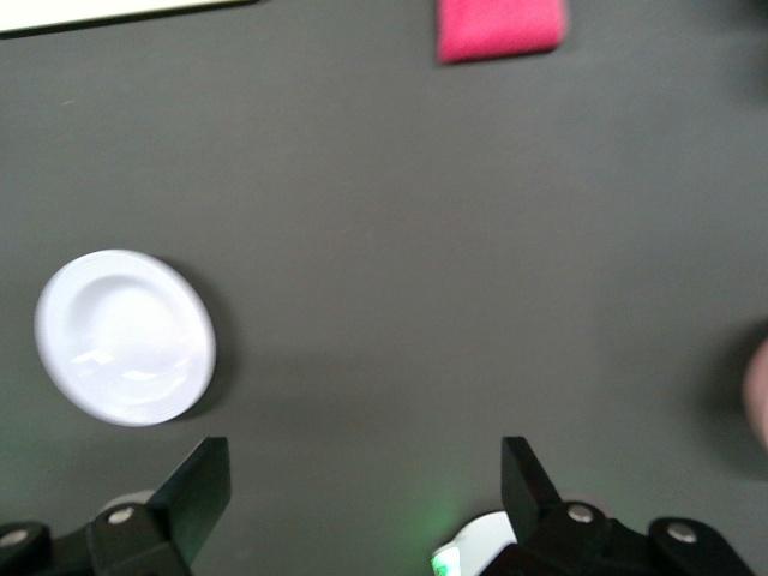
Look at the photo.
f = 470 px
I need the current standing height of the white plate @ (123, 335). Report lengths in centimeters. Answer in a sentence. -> It's 3.4 centimetres tall.
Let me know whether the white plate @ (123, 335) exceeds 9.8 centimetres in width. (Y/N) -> Y
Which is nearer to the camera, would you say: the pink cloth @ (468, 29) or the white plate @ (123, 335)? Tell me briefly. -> Looks like the pink cloth.
